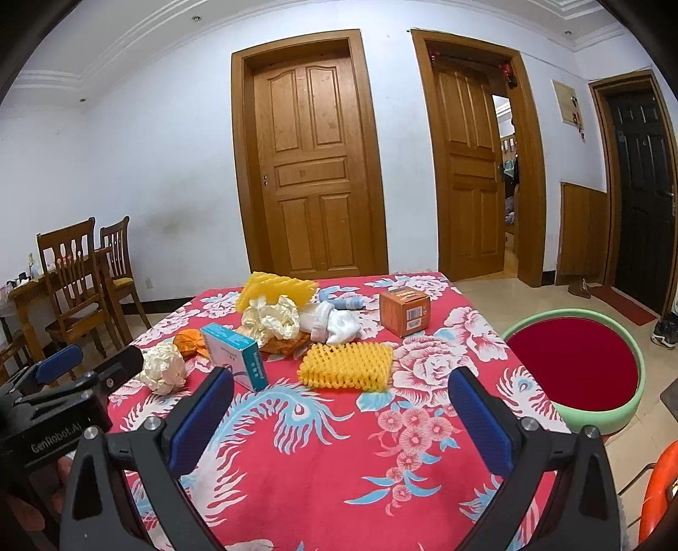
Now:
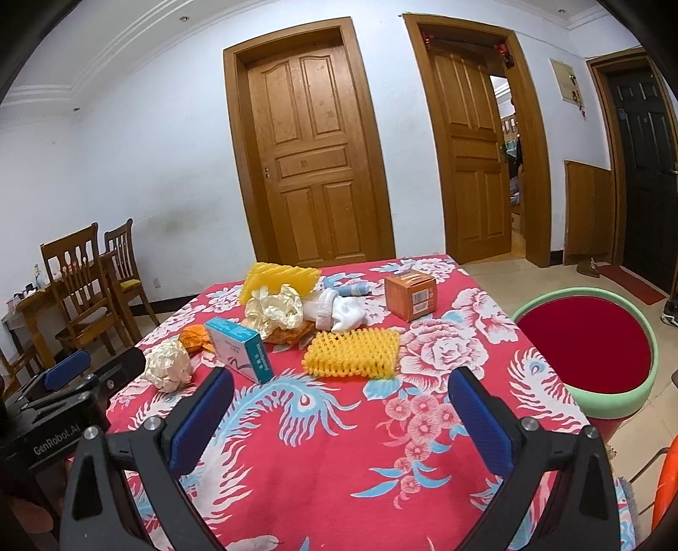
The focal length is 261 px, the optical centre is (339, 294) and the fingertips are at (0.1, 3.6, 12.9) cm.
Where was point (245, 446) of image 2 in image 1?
[239, 451]
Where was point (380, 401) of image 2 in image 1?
[373, 413]
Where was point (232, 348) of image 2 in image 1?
[228, 354]
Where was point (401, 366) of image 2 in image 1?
[393, 380]
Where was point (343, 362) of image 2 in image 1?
[337, 374]
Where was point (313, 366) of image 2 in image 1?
[308, 377]
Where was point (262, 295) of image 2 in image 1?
[260, 305]
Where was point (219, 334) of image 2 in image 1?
[216, 340]
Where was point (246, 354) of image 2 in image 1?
[243, 362]
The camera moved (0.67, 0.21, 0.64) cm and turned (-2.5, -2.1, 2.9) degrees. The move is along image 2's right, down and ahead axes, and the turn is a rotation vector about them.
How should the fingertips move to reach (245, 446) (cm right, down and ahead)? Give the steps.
In image 1: (239, 451)
Lens distortion: noticeable, but triangulation still works here
With the camera's turn undone = (239, 451) rotated by (2.5, 2.1, -2.9) degrees = (260, 438)
Parallax in x = 260 - 245 = 15 px
Pixels from centre = 260 - 339 = -79 px
Depth = (focal length * move right - pixels from centre * move ahead) / parallax = (261 * 0.67 - (-79) * 0.64) / 15 = (174.87 - (-50.56)) / 15 = 225.43 / 15 = 15.0 cm
Right of the camera: about -6.6 cm
Down from the camera: about 10.5 cm
From the fingertips = (right, down, depth) - fingertips = (-6.6, 10.5, 15.0) - (0.1, 3.6, 12.9) = (-6.7, 6.9, 2.1) cm
Between the fingers? no
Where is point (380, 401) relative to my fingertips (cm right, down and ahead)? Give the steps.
In image 1: (373, 413)
Lens distortion: small
With the camera's turn undone = (373, 413) rotated by (2.5, 2.1, -2.9) degrees = (388, 398)
Parallax in x = 388 - 380 = 8 px, too small to triangulate
Depth: about 18.7 cm
Right of the camera: about 3.1 cm
Down from the camera: about 8.2 cm
From the fingertips = (right, down, depth) - fingertips = (3.1, 8.2, 18.7) - (0.1, 3.6, 12.9) = (3.0, 4.6, 5.8) cm
Between the fingers? no
